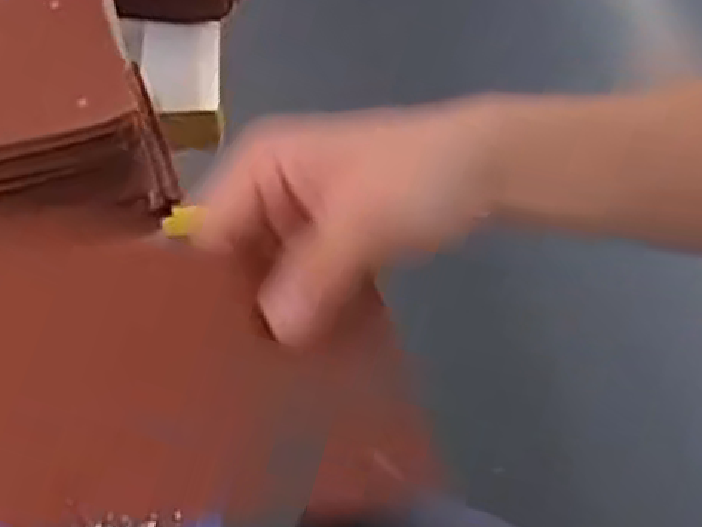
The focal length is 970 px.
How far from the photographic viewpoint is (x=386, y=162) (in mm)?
403

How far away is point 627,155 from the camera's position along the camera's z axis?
1.461 feet

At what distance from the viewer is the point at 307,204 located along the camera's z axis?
1.281ft

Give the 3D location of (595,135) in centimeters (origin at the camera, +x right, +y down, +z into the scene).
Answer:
(10.9, -5.6, 43.8)

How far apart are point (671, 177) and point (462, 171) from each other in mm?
107

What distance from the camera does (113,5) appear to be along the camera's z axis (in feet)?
2.17

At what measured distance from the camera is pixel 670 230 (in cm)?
46.7

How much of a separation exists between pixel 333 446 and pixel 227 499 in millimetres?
46

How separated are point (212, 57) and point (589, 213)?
12.15 inches

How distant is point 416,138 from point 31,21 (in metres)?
0.25

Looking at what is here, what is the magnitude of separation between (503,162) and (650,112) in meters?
0.07

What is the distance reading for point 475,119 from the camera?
42.0 cm

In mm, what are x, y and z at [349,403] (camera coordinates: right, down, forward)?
(-1, 55, 375)

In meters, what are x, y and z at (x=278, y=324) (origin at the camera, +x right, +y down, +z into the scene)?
(-0.028, 0.023, 0.367)

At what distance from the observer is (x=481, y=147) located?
422mm

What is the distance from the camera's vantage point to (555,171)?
442mm

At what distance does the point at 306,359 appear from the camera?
14.43 inches
